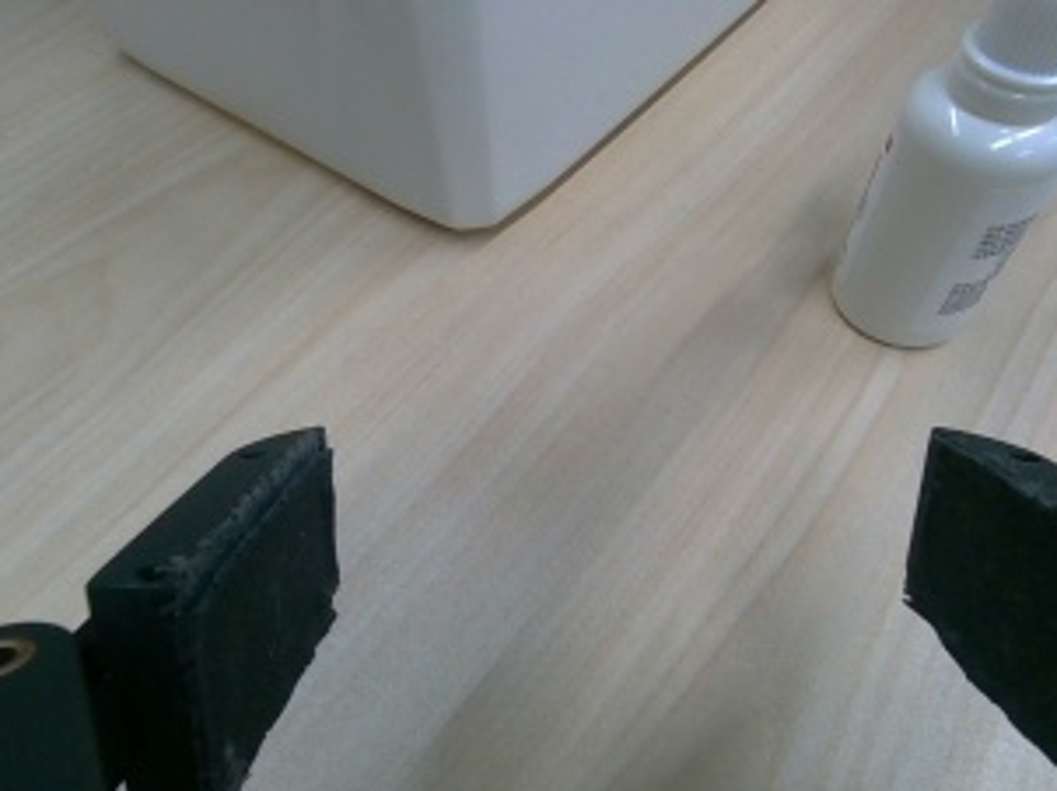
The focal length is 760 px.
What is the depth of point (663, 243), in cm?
18.9
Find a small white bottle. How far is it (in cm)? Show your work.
Position in the image: (985, 138)
Opposite edges: (897, 123), (1048, 195)
Apparent span = √((1048 - 897)² + (195 - 123)²) = 167 px
True span ≈ 2.9 cm
Distance = focal length × true span / apparent span = 760 × 2.9 / 167 = 13.2 cm
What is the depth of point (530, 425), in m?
0.162
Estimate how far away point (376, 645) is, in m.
0.138
